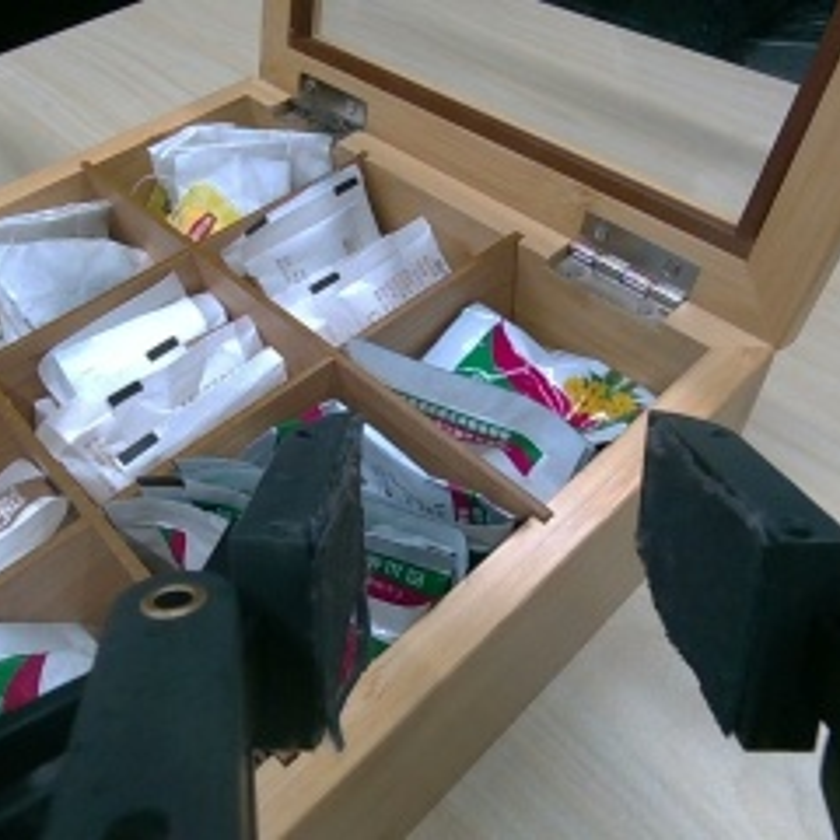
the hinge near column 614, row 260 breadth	0.019 m
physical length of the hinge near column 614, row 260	0.036 m
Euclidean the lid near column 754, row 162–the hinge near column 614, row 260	0.044 m
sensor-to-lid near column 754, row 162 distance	0.194 m
